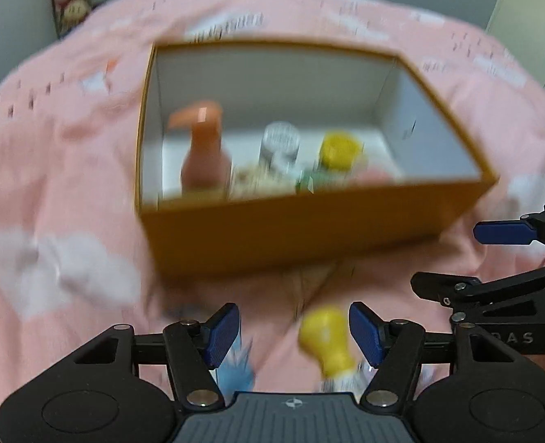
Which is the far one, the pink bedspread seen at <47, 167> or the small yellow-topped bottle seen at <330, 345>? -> the pink bedspread
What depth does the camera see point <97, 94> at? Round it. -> 37 centimeters
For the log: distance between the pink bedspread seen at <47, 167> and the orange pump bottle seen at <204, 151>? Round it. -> 18 centimeters
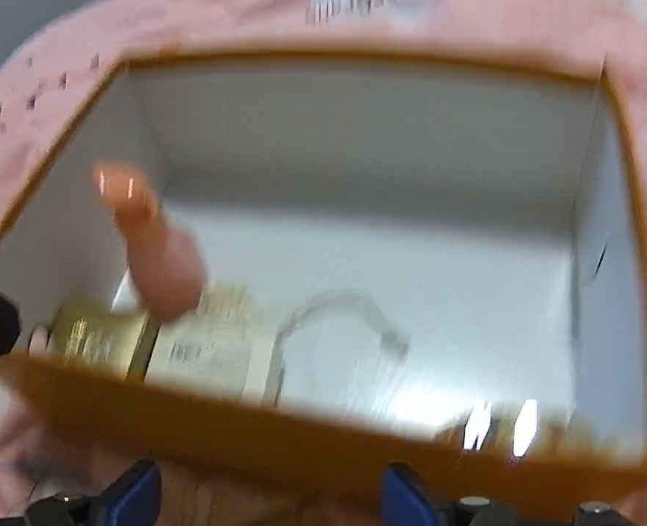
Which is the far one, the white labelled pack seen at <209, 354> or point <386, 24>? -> point <386, 24>
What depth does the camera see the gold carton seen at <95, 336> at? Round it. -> 28 centimeters
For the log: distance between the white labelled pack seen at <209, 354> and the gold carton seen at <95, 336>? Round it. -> 7 centimeters
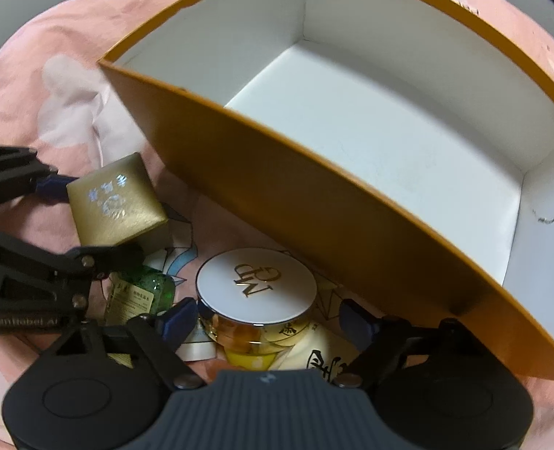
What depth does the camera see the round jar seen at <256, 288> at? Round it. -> 15 centimeters
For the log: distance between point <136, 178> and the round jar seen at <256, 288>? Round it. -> 10 centimeters
